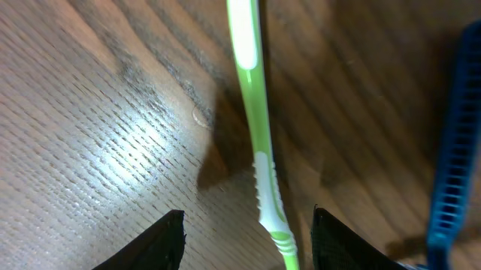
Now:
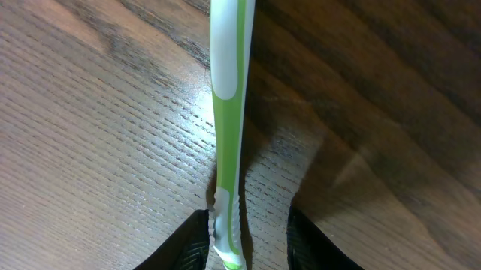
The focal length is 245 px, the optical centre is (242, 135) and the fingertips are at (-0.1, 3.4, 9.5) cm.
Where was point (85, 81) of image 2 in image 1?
[86, 90]
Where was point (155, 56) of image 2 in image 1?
[158, 87]
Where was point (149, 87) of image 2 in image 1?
[144, 108]
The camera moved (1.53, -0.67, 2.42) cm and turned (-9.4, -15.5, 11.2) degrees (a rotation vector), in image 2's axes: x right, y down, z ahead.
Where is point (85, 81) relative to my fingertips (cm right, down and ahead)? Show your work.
In image 1: (86, 90)
Lens distortion: small
With the camera's turn undone = (86, 90) rotated by (9.4, 15.5, -11.2) degrees = (155, 78)
Disparity in x = 155 - 85 = 70 px
Pixels from centre = 155 - 242 = -87 px
Depth = (focal length · move right - pixels from centre · move ahead) / disparity = (245 · 1.53 - (-87) · 2.42) / 70 = (374.85 - (-210.54)) / 70 = 585.39 / 70 = 8.4 cm
Right of the camera = (x - centre x) · depth / focal length = (85 - 242) · 8.4 / 245 = -5.4 cm
Down from the camera = (y - centre y) · depth / focal length = (81 - 135) · 8.4 / 245 = -1.9 cm
From the fingertips = (right, down, depth) - fingertips = (-5.4, -1.9, 8.4) - (-0.1, 3.4, 9.5) = (-5.3, -5.3, -1.1) cm
Between the fingers? no
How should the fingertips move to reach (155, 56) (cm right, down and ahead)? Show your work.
In image 1: (158, 87)
Lens distortion: small
With the camera's turn undone = (158, 87) rotated by (9.4, 15.5, -11.2) degrees = (214, 59)
Disparity in x = 214 - 155 = 59 px
Pixels from centre = 214 - 242 = -28 px
Depth = (focal length · move right - pixels from centre · move ahead) / disparity = (245 · 1.53 - (-28) · 2.42) / 59 = (374.85 - (-67.76)) / 59 = 442.61 / 59 = 7.5 cm
Right of the camera = (x - centre x) · depth / focal length = (155 - 242) · 7.5 / 245 = -2.7 cm
Down from the camera = (y - centre y) · depth / focal length = (56 - 135) · 7.5 / 245 = -2.4 cm
From the fingertips = (right, down, depth) - fingertips = (-2.7, -2.4, 7.5) - (-0.1, 3.4, 9.5) = (-2.6, -5.8, -2.0) cm
Between the fingers? no
